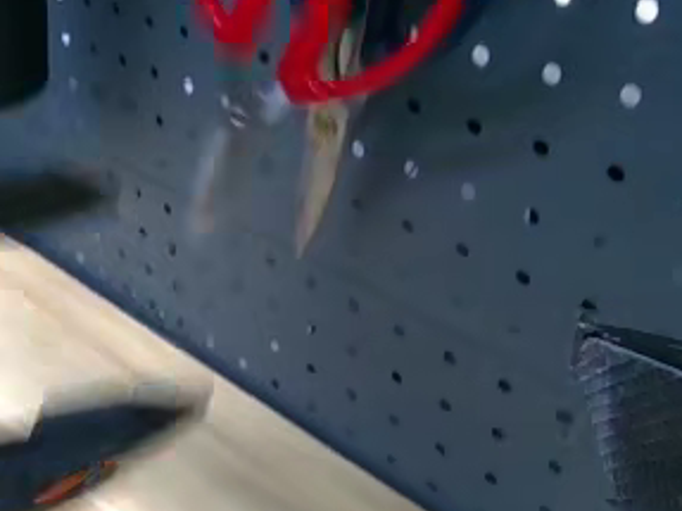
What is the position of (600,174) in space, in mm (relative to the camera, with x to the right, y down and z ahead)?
(74, -23, 290)

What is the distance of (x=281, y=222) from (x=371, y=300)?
5.3 cm

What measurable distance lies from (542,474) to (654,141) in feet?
0.468

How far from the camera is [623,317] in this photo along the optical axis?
12.05 inches

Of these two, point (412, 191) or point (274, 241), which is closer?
point (412, 191)

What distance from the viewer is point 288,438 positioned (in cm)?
45.2

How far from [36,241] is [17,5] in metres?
0.254

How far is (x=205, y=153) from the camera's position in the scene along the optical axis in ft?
1.377

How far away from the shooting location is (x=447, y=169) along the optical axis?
328 millimetres

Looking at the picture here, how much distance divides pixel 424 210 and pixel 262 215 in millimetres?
91

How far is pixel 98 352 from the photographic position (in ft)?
1.643

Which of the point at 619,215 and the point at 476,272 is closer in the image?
the point at 619,215

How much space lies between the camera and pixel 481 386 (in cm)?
36.5

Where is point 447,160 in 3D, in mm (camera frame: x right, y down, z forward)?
(35, -32, 327)

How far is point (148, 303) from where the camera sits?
1.688 feet

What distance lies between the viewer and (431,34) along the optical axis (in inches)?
10.56

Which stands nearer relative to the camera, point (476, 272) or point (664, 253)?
point (664, 253)

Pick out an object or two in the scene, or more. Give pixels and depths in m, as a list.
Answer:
- screwdriver [39, 481]: 0.229 m
